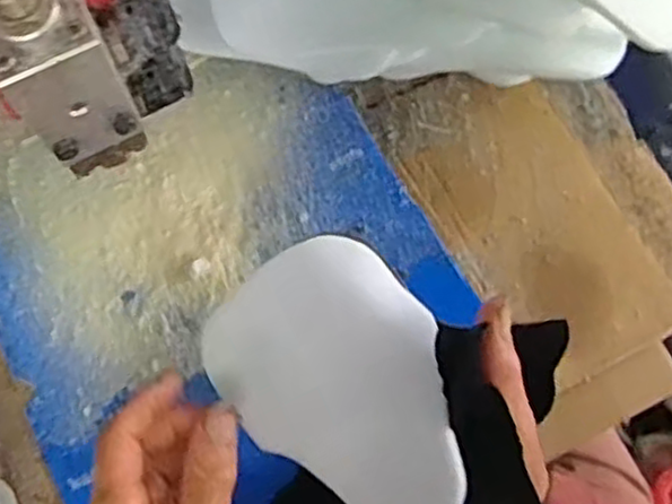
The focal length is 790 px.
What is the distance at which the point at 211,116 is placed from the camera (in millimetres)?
573

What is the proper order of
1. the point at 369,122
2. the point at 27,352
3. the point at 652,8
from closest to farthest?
the point at 652,8 < the point at 27,352 < the point at 369,122

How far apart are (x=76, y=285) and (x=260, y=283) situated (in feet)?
0.708

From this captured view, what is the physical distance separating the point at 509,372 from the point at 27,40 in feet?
0.789

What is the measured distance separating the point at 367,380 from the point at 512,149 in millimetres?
278

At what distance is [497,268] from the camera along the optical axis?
0.552 m

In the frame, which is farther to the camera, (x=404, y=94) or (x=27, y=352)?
(x=404, y=94)

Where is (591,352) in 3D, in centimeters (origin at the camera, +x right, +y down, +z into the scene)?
(17.1, 6.7, 54.4)

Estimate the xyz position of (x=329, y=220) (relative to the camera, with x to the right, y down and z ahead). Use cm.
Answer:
(-0.5, -2.2, 55.5)

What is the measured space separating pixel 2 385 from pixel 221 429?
0.238 metres

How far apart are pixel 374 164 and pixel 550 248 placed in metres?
0.136

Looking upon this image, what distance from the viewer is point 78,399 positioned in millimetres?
511

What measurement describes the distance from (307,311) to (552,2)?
0.915 ft

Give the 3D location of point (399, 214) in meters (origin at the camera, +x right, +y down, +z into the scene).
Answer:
(0.044, -0.026, 0.557)

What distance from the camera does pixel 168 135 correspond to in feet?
1.864

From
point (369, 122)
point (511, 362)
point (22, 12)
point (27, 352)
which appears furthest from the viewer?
point (369, 122)

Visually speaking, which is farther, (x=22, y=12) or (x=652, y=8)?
(x=652, y=8)

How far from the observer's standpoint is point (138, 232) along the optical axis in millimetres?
544

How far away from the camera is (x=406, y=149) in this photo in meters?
0.578

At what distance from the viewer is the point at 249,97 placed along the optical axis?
581 millimetres

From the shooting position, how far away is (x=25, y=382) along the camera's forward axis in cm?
51.2

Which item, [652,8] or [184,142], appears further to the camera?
[184,142]

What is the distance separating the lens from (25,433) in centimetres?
50.4
